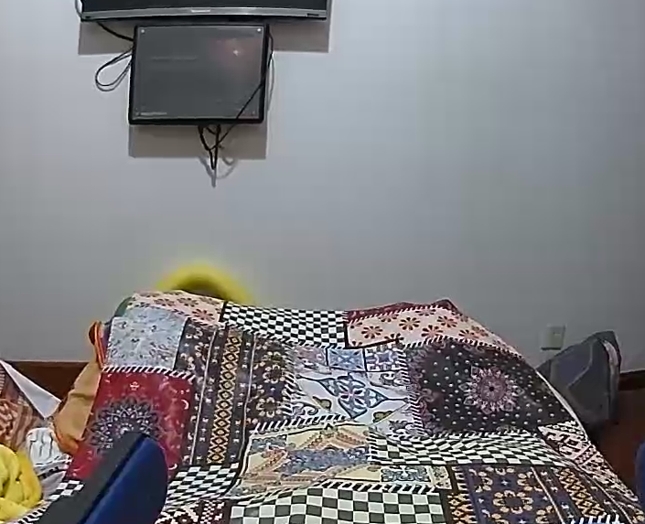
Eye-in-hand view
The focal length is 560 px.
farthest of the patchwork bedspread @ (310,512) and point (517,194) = Point (517,194).
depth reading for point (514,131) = 6 feet.
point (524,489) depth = 2 feet.
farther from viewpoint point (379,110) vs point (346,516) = Point (379,110).
